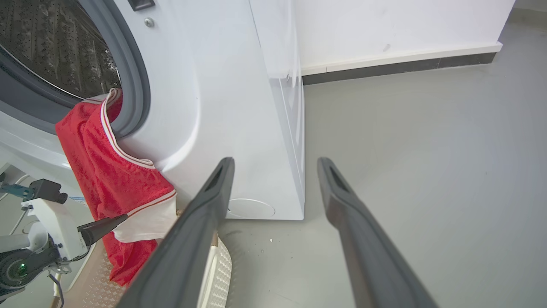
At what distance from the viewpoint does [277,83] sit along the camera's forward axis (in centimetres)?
25.1

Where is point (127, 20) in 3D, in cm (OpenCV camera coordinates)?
(-13.8, -12.5, 19.6)

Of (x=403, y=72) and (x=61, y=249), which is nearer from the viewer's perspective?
(x=61, y=249)

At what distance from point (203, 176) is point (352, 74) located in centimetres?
71.6

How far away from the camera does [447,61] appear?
725 millimetres

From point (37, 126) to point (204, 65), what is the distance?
362 millimetres

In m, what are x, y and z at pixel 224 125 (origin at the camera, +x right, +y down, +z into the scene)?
(-0.059, -0.032, 0.263)

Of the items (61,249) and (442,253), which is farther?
(442,253)

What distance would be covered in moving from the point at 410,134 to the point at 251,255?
21.53 inches

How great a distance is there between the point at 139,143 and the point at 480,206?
0.695 metres

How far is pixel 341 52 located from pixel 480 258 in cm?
69.7

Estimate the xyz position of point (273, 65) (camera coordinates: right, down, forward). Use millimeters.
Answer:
(2, -97, 239)

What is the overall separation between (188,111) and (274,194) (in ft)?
0.689

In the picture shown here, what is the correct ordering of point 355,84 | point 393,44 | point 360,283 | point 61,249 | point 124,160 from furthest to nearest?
point 355,84 → point 393,44 → point 124,160 → point 61,249 → point 360,283

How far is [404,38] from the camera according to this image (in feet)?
2.269

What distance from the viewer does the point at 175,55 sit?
0.217m

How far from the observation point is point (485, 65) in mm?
710

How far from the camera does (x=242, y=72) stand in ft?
0.675

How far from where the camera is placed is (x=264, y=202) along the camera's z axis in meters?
0.422

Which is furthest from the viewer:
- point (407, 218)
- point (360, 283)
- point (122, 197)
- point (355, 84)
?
point (355, 84)

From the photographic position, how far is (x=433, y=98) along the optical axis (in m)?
0.668

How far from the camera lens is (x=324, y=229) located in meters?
0.479

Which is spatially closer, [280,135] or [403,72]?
[280,135]
